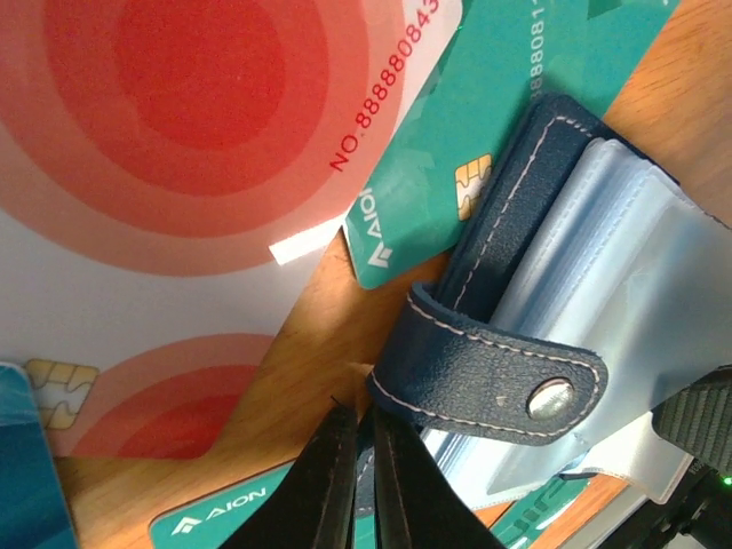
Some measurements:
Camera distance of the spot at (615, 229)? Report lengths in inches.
About 3.4 inches
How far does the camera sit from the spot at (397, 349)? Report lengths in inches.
About 3.2 inches
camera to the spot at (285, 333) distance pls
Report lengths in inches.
About 3.0 inches
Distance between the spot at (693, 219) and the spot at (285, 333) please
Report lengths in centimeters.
About 8.8 centimeters
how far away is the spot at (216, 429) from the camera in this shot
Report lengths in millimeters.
About 78 millimeters
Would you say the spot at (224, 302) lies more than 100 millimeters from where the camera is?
No
